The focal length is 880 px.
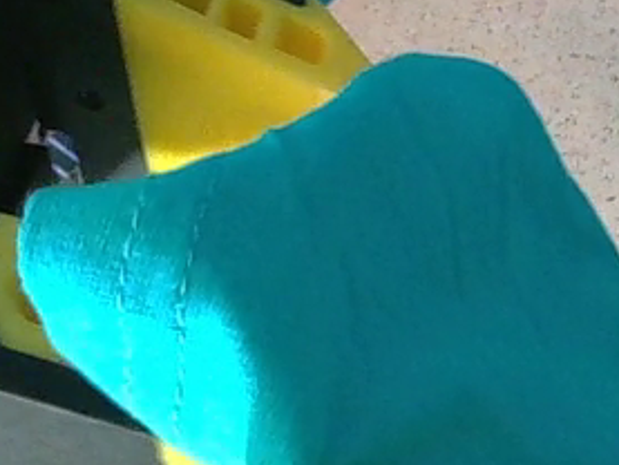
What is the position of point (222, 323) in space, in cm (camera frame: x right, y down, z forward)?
(-0.8, 0.9, 8.5)

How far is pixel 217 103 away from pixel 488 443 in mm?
93

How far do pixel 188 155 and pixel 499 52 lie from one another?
0.367m

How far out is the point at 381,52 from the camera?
22.73 inches

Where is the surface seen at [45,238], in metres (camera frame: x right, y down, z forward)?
(-0.028, 0.001, 0.094)

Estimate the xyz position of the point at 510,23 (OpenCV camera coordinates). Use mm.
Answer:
(118, -123, 515)

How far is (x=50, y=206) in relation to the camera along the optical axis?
9.6 cm

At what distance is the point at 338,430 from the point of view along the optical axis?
8.8 cm

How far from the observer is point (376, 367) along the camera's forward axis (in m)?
0.092

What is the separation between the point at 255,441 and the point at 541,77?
42.8cm

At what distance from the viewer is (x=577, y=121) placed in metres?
0.446

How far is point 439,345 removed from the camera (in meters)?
0.097

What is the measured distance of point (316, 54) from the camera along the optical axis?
0.557 feet

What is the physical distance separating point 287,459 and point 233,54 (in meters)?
0.092

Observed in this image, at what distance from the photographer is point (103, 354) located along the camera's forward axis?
9.3 cm

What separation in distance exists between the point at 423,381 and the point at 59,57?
0.107 metres

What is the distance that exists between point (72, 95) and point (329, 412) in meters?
0.109

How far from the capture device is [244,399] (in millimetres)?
85
